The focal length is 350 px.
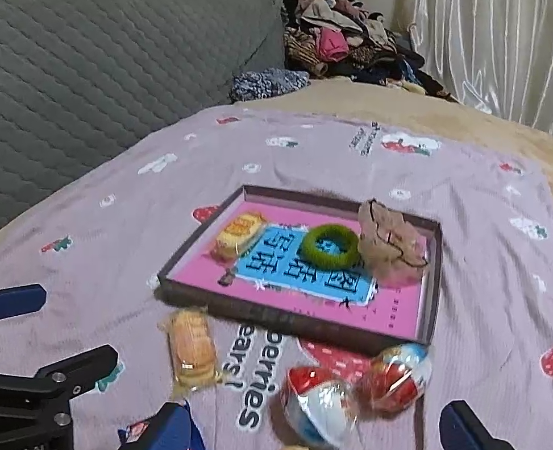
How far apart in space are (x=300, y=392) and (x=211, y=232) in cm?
30.0

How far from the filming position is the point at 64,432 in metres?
0.100

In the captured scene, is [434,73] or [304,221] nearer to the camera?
[304,221]

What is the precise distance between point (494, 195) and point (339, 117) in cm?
49.7

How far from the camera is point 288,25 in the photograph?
5.651ft

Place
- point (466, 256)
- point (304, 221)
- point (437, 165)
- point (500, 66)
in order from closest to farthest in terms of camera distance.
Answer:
point (466, 256)
point (304, 221)
point (437, 165)
point (500, 66)

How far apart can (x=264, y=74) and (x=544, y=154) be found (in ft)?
3.599

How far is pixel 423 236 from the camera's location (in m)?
0.463

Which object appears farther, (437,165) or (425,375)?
(437,165)

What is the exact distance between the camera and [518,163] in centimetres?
75.2

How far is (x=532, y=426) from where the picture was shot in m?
0.209

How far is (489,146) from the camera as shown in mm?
881

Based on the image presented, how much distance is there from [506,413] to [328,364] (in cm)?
17.7

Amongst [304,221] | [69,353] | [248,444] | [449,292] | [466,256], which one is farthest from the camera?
[304,221]

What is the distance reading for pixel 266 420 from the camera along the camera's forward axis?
24.9 cm

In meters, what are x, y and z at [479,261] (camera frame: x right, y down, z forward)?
(0.274, 0.039, 0.416)

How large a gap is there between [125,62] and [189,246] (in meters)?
0.722

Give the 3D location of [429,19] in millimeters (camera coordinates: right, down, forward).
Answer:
(977, -1529, 1991)

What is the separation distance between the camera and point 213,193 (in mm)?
587

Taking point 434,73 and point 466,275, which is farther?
point 434,73

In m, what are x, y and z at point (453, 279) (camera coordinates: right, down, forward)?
(0.219, 0.060, 0.389)

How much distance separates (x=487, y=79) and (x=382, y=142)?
73.97 inches

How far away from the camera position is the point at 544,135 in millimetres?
1159
